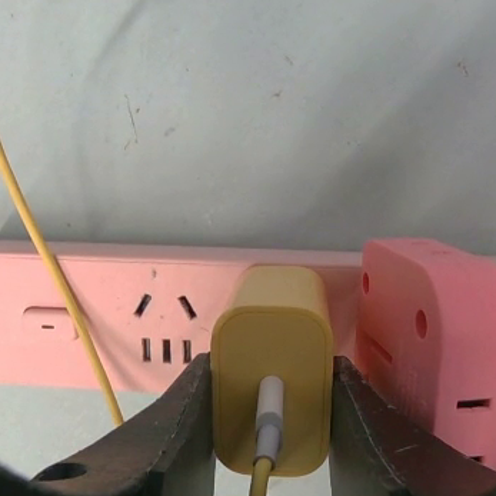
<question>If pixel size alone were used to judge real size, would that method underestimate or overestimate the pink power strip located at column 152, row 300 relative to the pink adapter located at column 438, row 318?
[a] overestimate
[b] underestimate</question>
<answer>b</answer>
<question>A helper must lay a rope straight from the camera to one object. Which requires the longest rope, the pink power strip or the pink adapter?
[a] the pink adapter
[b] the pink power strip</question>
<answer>b</answer>
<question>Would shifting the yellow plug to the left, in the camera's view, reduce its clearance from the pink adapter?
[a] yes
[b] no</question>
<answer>b</answer>
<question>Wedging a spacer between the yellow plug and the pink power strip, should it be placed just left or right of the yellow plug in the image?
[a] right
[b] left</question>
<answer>b</answer>
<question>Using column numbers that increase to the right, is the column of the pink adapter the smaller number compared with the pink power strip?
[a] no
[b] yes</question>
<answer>a</answer>
